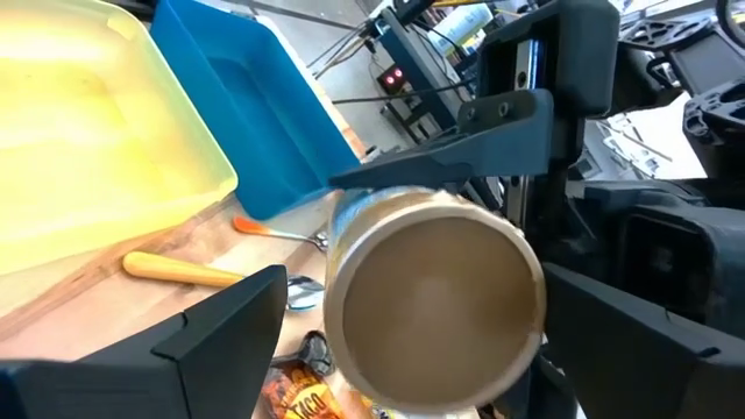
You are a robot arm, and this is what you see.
### Please estimate the fingertips' distance from the yellow bin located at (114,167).
(a) 31.0 centimeters
(b) 44.3 centimeters
(a)

